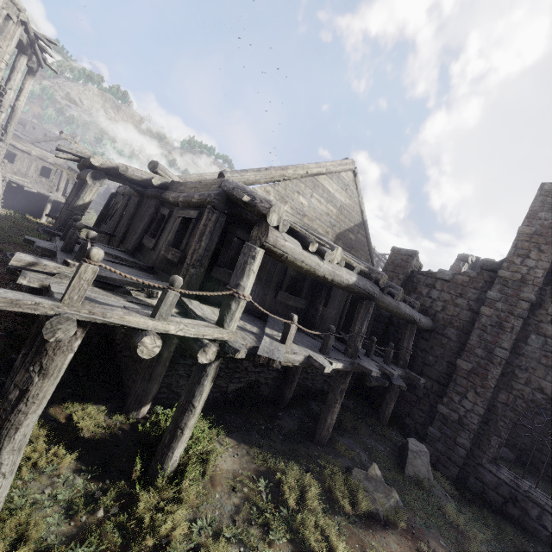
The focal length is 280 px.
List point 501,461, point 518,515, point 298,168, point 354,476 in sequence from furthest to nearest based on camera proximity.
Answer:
1. point 501,461
2. point 518,515
3. point 298,168
4. point 354,476

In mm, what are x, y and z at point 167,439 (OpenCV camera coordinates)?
(-1894, 2859, 4828)

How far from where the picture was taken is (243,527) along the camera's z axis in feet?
15.6

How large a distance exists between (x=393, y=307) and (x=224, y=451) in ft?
22.1

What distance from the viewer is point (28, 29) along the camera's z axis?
13.3 m

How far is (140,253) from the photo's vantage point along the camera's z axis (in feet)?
32.2

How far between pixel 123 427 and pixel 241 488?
9.33 ft

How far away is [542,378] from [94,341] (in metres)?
15.0

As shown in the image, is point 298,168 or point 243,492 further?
point 298,168

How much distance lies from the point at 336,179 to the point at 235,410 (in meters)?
8.11

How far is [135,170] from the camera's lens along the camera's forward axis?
9.65 meters

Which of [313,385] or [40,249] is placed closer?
[40,249]

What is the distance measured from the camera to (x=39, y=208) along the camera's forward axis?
24297mm

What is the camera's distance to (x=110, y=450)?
17.4ft

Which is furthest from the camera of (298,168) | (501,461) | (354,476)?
(501,461)

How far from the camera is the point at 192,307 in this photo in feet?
19.4

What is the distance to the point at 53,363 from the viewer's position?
3439mm

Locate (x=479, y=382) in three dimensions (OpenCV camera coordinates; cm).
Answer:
(778, 406, 1052)

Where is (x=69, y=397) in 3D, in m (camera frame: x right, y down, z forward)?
(-4.39, 2.58, 5.87)

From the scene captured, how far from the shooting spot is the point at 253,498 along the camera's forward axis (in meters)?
5.36

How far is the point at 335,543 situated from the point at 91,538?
152 inches

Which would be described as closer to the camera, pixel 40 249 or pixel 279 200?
pixel 40 249

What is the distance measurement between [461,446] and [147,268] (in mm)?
12643
